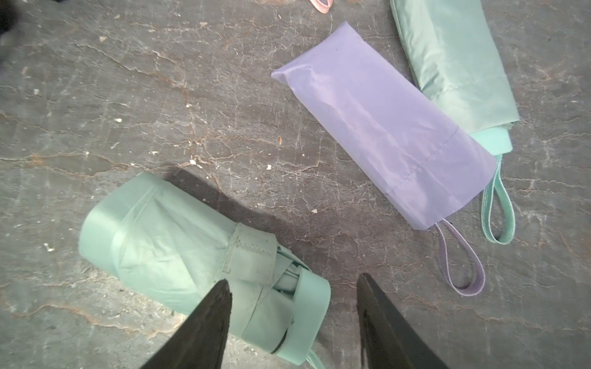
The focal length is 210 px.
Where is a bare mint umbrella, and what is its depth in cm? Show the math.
Pixel: (166, 249)
Edges: (94, 207), (322, 322)
Apparent span = √((322 - 94)² + (322 - 207)²) = 255 px
Actual span ≈ 15.4 cm
Depth = focal length × actual span / apparent span = 210 × 15.4 / 255 = 12.7 cm
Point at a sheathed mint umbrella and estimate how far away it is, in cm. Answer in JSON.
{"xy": [454, 63], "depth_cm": 17.6}
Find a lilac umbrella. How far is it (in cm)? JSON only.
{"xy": [383, 128], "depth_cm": 16.1}
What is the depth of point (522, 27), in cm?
23.9
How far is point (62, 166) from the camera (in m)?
0.167
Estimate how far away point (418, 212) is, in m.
0.161
